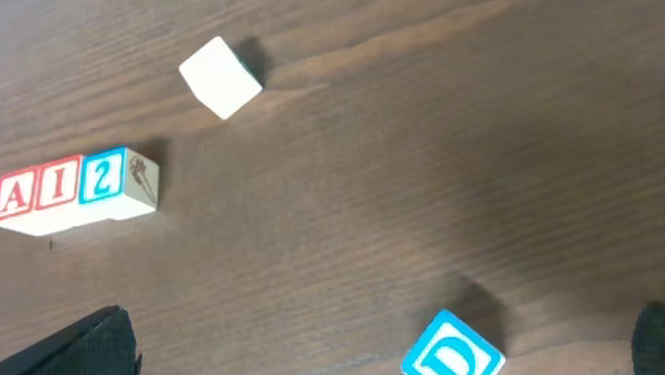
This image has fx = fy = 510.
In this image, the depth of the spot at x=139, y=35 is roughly 14.4 in.
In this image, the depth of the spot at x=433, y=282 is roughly 9.5 in.
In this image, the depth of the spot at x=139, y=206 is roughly 11.8 in.
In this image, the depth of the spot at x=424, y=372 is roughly 8.0 in.
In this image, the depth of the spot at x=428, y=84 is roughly 10.8 in.
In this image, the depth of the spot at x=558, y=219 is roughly 9.1 in.
